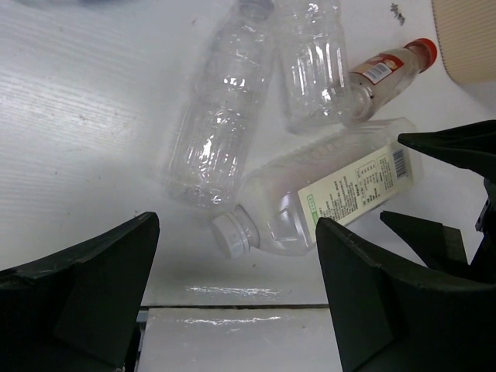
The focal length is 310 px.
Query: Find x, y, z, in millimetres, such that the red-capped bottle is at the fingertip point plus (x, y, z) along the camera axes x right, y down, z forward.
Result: (157, -149, 176)
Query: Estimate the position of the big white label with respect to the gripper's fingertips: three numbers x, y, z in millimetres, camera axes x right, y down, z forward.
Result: (102, -12, 130)
